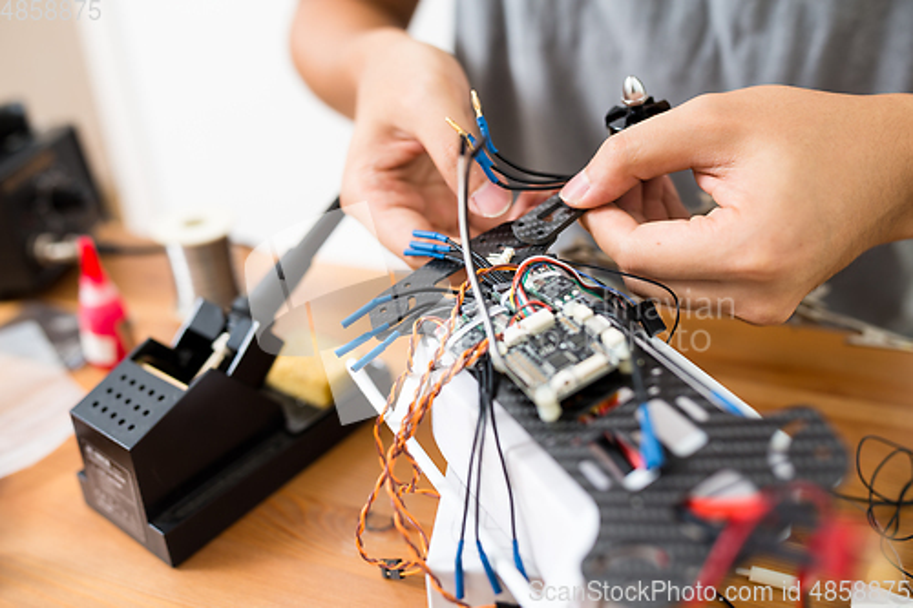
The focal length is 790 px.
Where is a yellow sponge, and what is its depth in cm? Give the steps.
Pixel: (307, 375)
Opposite edges: (272, 367), (344, 384)
Span in pixels = √((344 - 272)² + (384 - 367)²) = 74 px
Physical span ≈ 4.4 cm
Distance from the camera = focal length · physical span / span in pixels = 790 · 4.4 / 74 = 47.0 cm
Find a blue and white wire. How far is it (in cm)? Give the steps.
Pixel: (470, 251)
Opposite edges: (461, 139), (497, 369)
Span in pixels = √((497 - 461)² + (369 - 139)²) = 233 px
Physical span ≈ 10.1 cm
Distance from the camera = focal length · physical span / span in pixels = 790 · 10.1 / 233 = 34.2 cm
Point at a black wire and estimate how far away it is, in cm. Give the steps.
Pixel: (497, 439)
Opposite edges: (486, 356), (515, 539)
Span in pixels = √((515 - 486)² + (539 - 356)²) = 185 px
Physical span ≈ 7.3 cm
Distance from the camera = focal length · physical span / span in pixels = 790 · 7.3 / 185 = 31.2 cm
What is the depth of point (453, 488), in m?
0.342
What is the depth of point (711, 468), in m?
0.274
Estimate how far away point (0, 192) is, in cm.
64.4
